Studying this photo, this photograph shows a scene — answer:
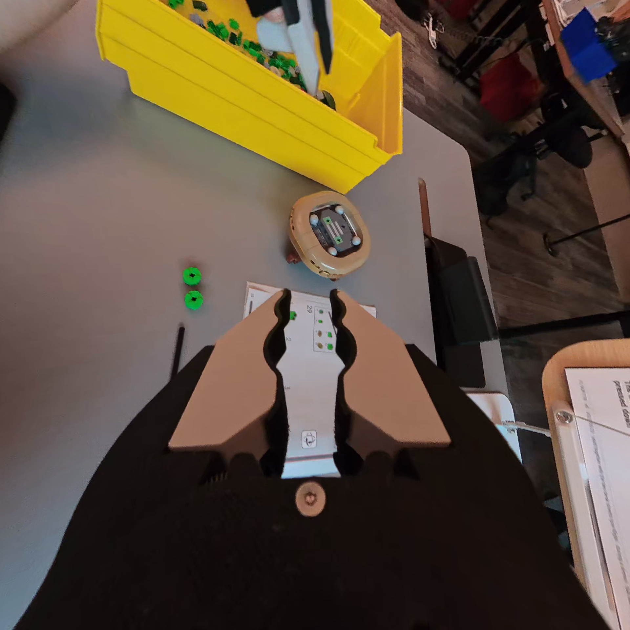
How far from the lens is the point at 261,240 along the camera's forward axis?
1.007 ft

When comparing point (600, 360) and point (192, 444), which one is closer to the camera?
point (192, 444)

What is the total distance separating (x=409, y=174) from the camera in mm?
473

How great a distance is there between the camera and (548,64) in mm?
1476

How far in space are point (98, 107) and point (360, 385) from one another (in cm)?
36.1

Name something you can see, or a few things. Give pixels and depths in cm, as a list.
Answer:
- instruction booklet (310, 392): 28.7 cm
- thin dark rod (177, 351): 23.9 cm
- bin (218, 98): 26.4 cm
- grey table (102, 204): 23.9 cm
- tan round lego build (329, 235): 28.7 cm

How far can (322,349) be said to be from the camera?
1.019 ft

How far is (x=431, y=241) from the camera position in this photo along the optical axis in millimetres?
460

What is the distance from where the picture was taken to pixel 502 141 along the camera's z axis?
2528mm

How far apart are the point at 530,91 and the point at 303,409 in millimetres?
3567

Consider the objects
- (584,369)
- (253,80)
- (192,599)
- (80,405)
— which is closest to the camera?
(192,599)

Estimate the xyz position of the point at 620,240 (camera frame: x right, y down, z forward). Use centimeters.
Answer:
(393.1, -95.7, 340.3)

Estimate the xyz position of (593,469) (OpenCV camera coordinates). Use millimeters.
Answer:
(260, 145, 247)

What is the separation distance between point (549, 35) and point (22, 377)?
2594 millimetres

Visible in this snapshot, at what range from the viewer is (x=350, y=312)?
112 millimetres

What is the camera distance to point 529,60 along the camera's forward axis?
109.53 inches

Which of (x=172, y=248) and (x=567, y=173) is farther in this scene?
(x=567, y=173)

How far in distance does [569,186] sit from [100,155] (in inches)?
183.24
